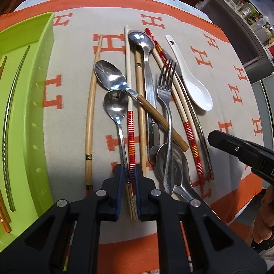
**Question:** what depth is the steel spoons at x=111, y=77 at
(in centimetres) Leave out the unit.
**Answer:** 13.2

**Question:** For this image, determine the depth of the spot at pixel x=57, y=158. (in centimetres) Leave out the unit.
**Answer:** 11.4

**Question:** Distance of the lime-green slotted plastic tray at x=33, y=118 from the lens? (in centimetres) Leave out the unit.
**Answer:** 8.7

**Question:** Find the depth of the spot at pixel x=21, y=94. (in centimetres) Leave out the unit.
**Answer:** 10.3

